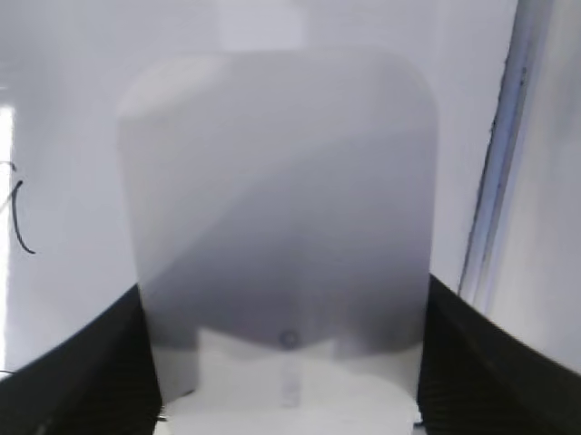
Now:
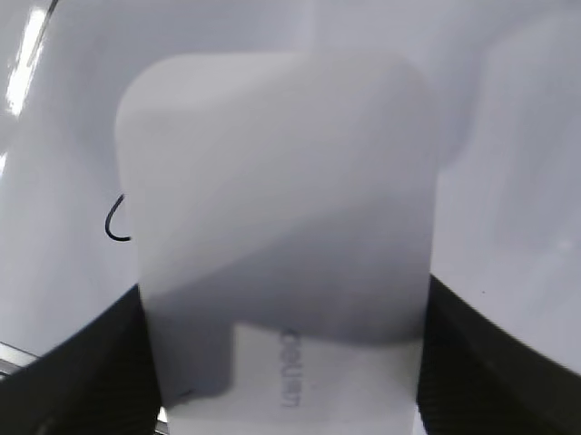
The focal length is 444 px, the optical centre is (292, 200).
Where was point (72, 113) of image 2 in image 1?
out of view
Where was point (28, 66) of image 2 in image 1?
out of view
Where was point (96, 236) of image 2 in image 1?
out of view
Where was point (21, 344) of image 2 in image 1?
out of view
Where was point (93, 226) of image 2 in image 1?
out of view
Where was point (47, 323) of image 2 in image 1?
out of view
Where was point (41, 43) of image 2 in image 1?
out of view
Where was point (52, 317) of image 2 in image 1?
out of view
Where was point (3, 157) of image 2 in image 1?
out of view
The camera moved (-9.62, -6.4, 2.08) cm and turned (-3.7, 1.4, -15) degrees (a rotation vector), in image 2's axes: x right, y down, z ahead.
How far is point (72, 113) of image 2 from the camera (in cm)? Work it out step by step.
Match in image 1: out of view, so can't triangulate
Depth ≈ 23.3 cm
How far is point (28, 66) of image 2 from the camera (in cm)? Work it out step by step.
Match in image 1: out of view, so can't triangulate
Depth ≈ 22.9 cm
